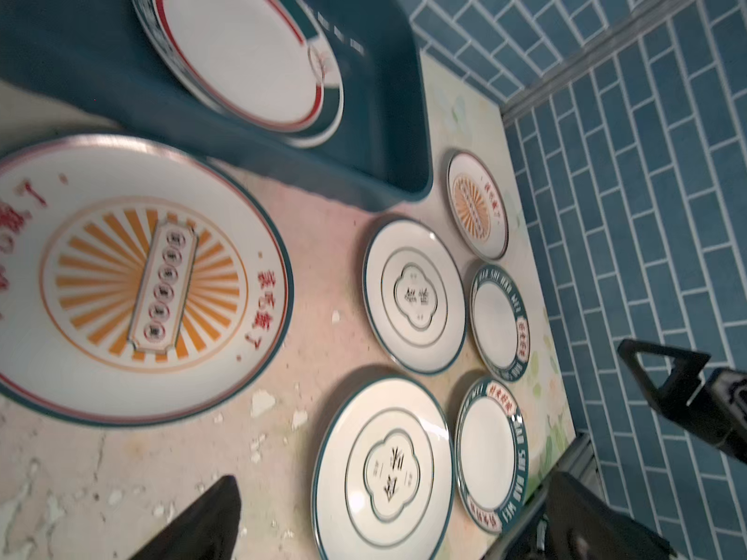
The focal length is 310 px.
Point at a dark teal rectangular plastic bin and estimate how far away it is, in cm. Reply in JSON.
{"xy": [97, 38], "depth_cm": 21.7}
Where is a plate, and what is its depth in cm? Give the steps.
Position in the image: (135, 302)
Endpoints: (124, 136), (124, 424)
Span in the image = 424 - 136 = 288 px
True span ≈ 17.4 cm
Distance = focal length × true span / span in the image = 310 × 17.4 / 288 = 18.7 cm
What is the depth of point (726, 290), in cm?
54.8
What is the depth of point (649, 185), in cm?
61.2
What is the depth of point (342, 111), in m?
0.365
